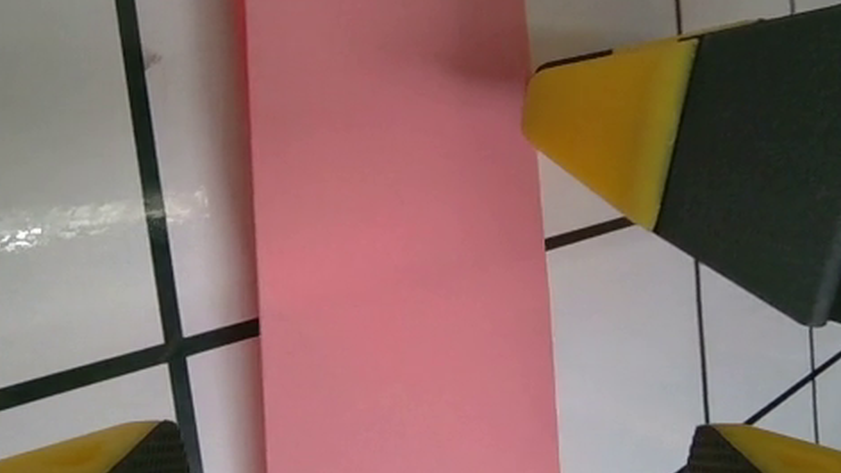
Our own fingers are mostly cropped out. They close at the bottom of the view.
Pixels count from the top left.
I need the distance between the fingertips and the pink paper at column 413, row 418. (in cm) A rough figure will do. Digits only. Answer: 9
